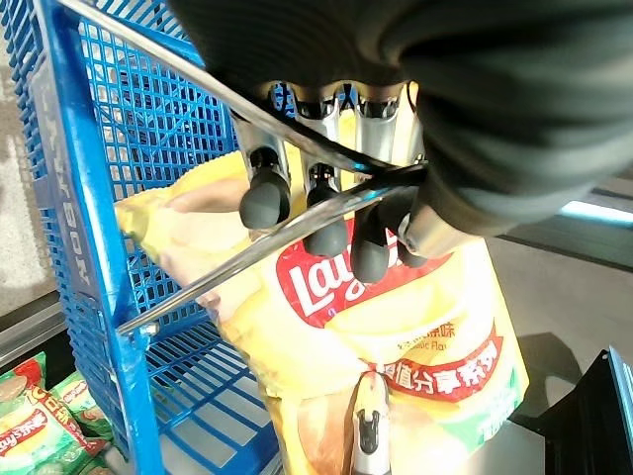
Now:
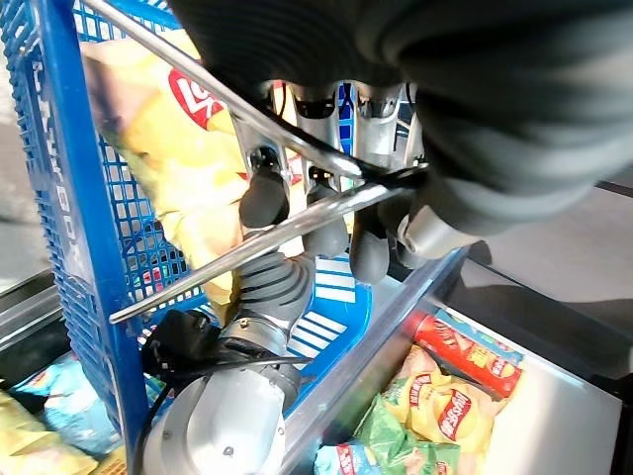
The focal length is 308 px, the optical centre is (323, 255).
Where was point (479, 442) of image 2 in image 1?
out of view
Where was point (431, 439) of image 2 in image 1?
out of view
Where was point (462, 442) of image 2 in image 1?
out of view
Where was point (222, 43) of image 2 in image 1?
on the gripper
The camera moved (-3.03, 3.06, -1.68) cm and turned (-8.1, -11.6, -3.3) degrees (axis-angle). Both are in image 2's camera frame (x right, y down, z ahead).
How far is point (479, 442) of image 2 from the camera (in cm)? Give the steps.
In image 1: out of view, so can't triangulate
Depth by eye ≈ 49.9 cm
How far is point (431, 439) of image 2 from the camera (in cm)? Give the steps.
In image 1: out of view, so can't triangulate
Depth by eye ≈ 50.6 cm
